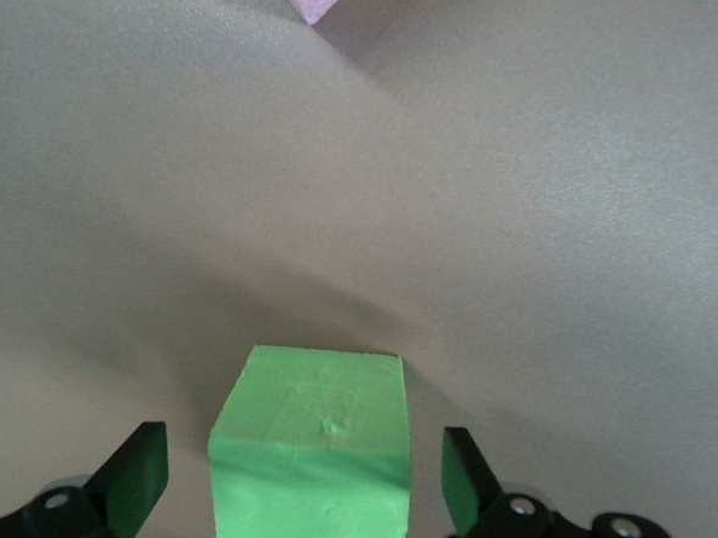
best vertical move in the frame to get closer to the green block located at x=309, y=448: up
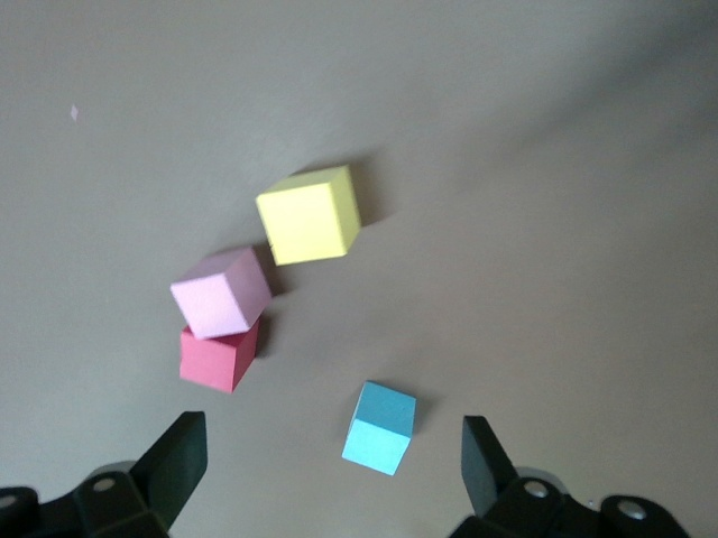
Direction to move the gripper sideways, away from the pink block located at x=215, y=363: right.
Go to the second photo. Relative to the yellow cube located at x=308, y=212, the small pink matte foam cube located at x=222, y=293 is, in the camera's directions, 0.083 metres left, 0.066 metres down and 0.052 metres forward.
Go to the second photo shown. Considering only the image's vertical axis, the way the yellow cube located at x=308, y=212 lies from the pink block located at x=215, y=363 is up.
